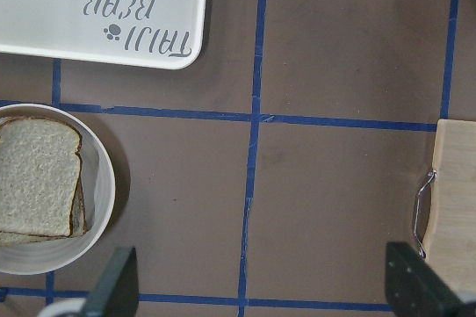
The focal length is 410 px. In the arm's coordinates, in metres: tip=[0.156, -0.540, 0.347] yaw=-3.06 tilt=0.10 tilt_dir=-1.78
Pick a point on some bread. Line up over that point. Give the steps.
Bread: pixel (28, 184)
Where the gripper would land: (231, 148)
Error right in the image: about -0.234 m
Error up in the image: about -0.032 m
Image right, in the arm's axes = (cos(yaw), sin(yaw)) = (cos(-3.06), sin(-3.06)) = (-0.997, -0.082)
Image up, in the arm's axes = (-sin(yaw), cos(yaw)) = (0.082, -0.997)
Move = error right * image right + error up * image up = -0.234 * (-0.997, -0.082) + (-0.032) * (0.082, -0.997) = (0.231, 0.051) m
Goal = tip + move = (0.156, -0.540) + (0.231, 0.051) = (0.387, -0.489) m
Length of the move = sqrt(0.231^2 + 0.051^2) = 0.237 m
Already lined up (within 0.02 m)? 0.237 >= 0.02, so no
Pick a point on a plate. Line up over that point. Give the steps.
Plate: pixel (38, 257)
Where the gripper would land: (231, 148)
Error right in the image: about -0.239 m
Error up in the image: about -0.128 m
Image right, in the arm's axes = (cos(yaw), sin(yaw)) = (cos(-3.06), sin(-3.06)) = (-0.997, -0.082)
Image up, in the arm's axes = (-sin(yaw), cos(yaw)) = (0.082, -0.997)
Move = error right * image right + error up * image up = -0.239 * (-0.997, -0.082) + (-0.128) * (0.082, -0.997) = (0.228, 0.147) m
Goal = tip + move = (0.156, -0.540) + (0.228, 0.147) = (0.384, -0.393) m
Length of the move = sqrt(0.228^2 + 0.147^2) = 0.271 m
Already lined up (within 0.02 m)? 0.271 >= 0.02, so no
